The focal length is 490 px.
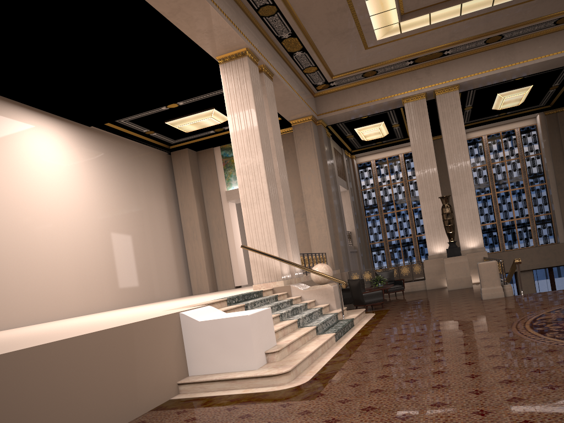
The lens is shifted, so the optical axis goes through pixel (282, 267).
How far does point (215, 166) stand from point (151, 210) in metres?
3.16

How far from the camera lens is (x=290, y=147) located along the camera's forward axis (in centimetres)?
1733

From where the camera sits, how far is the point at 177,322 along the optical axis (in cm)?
604

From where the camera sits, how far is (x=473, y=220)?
15.5 meters

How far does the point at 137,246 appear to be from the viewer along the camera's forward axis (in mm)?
15506

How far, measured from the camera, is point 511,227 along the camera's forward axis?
71.8 feet

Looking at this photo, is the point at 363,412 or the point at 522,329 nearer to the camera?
the point at 363,412

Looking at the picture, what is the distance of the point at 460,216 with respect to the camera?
15643mm

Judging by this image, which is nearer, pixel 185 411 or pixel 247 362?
pixel 185 411

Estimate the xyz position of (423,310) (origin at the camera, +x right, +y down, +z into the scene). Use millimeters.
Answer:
(3007, 927, 10288)

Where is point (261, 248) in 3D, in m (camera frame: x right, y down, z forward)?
(-0.47, -0.42, 10.93)

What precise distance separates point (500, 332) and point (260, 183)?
20.3ft

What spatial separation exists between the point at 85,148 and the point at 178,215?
4.94m

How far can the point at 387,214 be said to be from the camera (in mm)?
23549

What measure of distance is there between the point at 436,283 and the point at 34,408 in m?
13.7

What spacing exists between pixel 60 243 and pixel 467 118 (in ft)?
54.7

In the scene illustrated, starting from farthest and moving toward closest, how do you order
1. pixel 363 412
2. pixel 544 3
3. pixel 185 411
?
pixel 544 3
pixel 185 411
pixel 363 412

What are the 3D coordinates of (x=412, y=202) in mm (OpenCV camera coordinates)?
(6224, -3070, 23187)

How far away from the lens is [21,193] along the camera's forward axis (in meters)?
11.4

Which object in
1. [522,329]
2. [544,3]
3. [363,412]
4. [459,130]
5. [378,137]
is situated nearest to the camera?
[363,412]

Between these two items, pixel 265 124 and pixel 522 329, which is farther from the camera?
pixel 265 124

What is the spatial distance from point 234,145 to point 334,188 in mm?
7083

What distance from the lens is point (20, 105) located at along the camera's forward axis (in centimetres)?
1181
